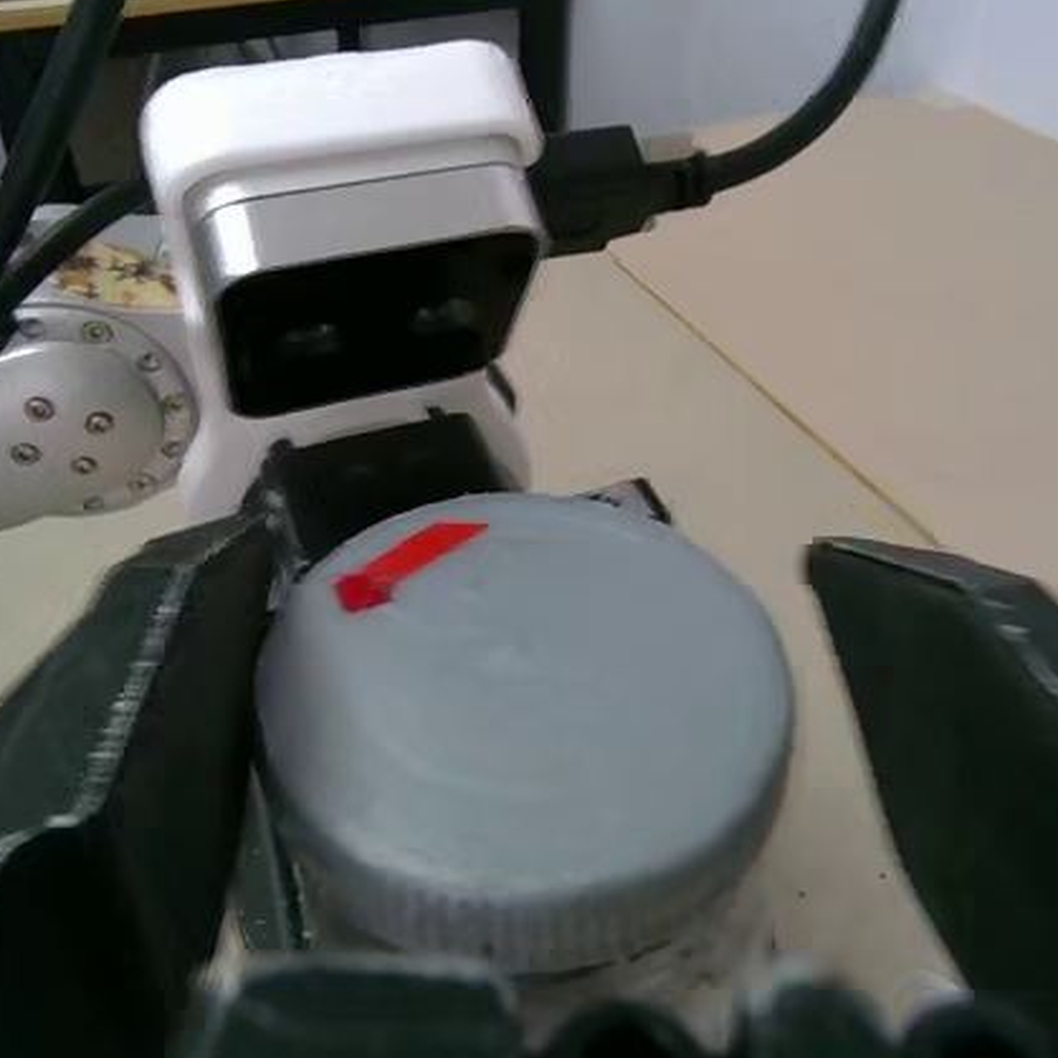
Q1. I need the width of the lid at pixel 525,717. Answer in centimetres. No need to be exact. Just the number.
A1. 5

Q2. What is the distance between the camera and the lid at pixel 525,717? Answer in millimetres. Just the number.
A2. 82

